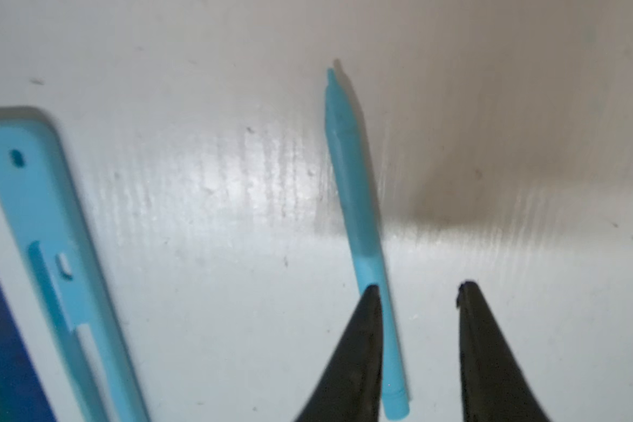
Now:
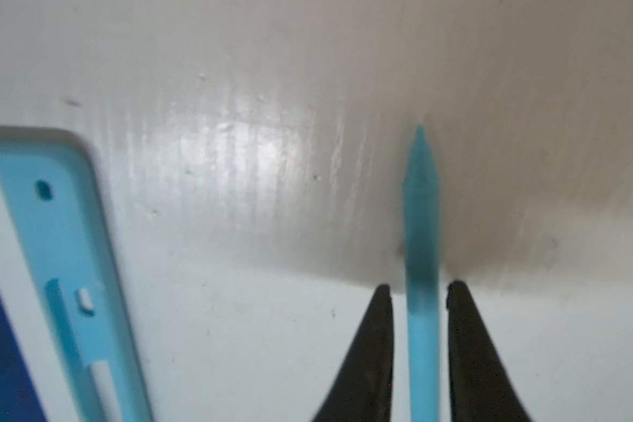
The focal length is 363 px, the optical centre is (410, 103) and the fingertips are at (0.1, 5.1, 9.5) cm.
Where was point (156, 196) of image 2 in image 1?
[115, 159]
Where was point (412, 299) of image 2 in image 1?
[353, 241]
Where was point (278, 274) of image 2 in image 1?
[231, 226]
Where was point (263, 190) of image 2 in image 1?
[206, 147]
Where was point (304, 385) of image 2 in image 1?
[269, 336]
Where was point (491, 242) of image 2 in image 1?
[419, 177]
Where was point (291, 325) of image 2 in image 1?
[249, 276]
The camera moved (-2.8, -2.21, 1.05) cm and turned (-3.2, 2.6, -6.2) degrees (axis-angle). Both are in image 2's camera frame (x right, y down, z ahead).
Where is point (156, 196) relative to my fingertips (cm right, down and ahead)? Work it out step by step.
Same point in image 1: (115, 159)
Lens distortion: small
Without the rotation = (115, 159) rotated by (3.2, -2.6, 6.2) degrees = (85, 106)
Shift in y = 106 - 196 = -90 px
Pixels from centre = 106 - 103 = 3 px
Depth = (focal length × move down - pixels from centre × move ahead) / shift = (363 × (-2.21) - 3 × 1.05) / (-90) = (-802.23 - 3.15) / (-90) = -805.38 / (-90) = 8.9 cm
Right of the camera = (x - centre x) × depth / focal length = (156 - 410) × 8.9 / 363 = -6.2 cm
Down from the camera = (y - centre y) × depth / focal length = (196 - 103) × 8.9 / 363 = 2.3 cm
From the fingertips = (right, down, depth) - fingertips = (-6.2, 2.3, 8.9) - (0.1, 5.1, 9.5) = (-6.3, -2.8, -0.6) cm
If I closed now, would that point be between the fingertips? no
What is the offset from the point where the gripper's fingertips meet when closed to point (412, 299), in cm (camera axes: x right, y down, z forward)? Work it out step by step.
Same point in image 1: (353, 241)
Lens distortion: small
Without the rotation = (353, 241) rotated by (3.2, -2.6, 6.2) degrees = (324, 212)
Shift in x = 324 - 412 = -88 px
Pixels from centre = 324 - 410 = -86 px
Depth = (focal length × move right - pixels from centre × move ahead) / shift = (363 × (-2.8) - (-86) × 1.05) / (-88) = (-1016.4 - (-90.3)) / (-88) = -926.1 / (-88) = 10.5 cm
Right of the camera ≈ 0.1 cm
Down from the camera ≈ 5.2 cm
From the fingertips = (right, down, depth) - fingertips = (0.1, 5.2, 10.5) - (0.1, 5.1, 9.5) = (0.0, 0.1, 1.0) cm
If I closed now, would that point be between the fingertips? maybe
